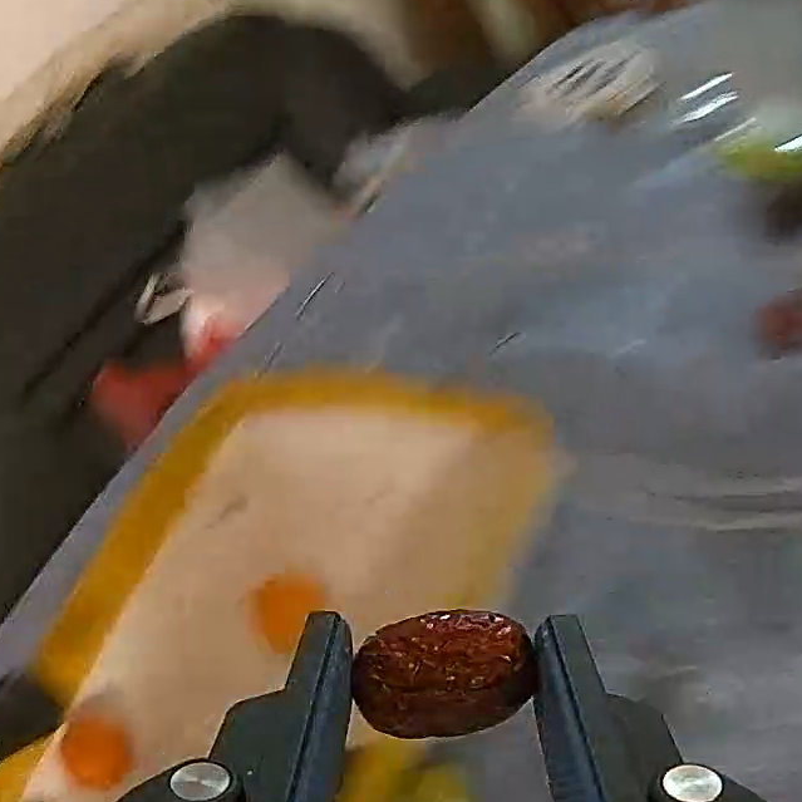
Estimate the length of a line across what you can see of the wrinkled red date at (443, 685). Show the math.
Actual size ≈ 2.2 cm
Endpoints: (438, 611), (448, 737)
Size in the image = √((448 - 438)² + (737 - 611)²) = 126 px
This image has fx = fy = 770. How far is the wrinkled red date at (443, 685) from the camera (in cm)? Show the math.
Distance = focal length · actual size / size in the image = 770 · 2.2 / 126 = 13.4 cm
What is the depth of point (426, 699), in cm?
12.2
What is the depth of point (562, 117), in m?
0.538
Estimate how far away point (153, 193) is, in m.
1.110
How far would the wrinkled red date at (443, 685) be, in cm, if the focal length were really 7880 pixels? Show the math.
Distance = focal length · actual size / size in the image = 7880 · 2.2 / 126 = 137.6 cm
